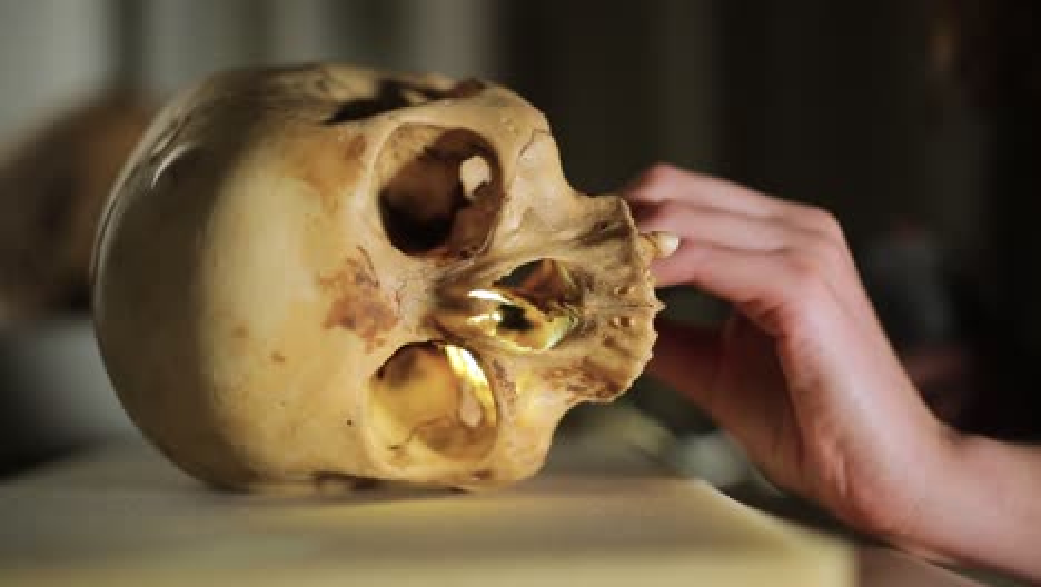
In the real world, how wide is the human skull at (361, 283) in metres? Digits only.
Answer:
0.121
How far into the scene is the human skull at (361, 283), counting from the camera in metres? Digits only.
Answer:
0.580
